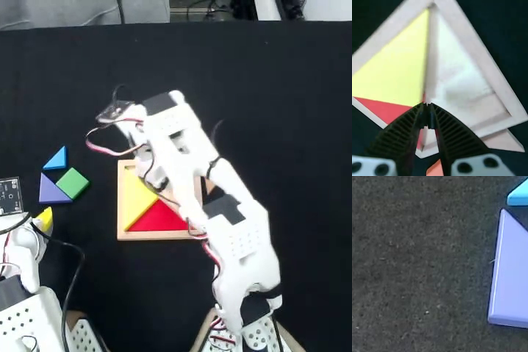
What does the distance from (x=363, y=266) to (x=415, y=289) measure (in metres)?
0.03

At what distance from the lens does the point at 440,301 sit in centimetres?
16.5

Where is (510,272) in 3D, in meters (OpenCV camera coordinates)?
(0.026, 0.003, 0.157)

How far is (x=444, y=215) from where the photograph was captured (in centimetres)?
18.2

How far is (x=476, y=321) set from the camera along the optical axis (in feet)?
0.53

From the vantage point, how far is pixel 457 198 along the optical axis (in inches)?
7.26

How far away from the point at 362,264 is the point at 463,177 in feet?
0.20

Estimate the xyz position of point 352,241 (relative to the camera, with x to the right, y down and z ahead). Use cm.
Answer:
(-3.9, -1.0, 18.0)

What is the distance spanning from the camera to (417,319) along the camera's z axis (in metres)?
0.16

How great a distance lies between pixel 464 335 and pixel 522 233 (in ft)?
0.15

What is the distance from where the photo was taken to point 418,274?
171 mm

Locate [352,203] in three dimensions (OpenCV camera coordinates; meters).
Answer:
(-0.040, -0.028, 0.188)

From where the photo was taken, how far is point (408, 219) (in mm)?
182

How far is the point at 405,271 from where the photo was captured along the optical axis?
17.2cm

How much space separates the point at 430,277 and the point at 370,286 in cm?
2.6

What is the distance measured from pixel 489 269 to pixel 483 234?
16 millimetres

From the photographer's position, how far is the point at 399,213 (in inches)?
7.24
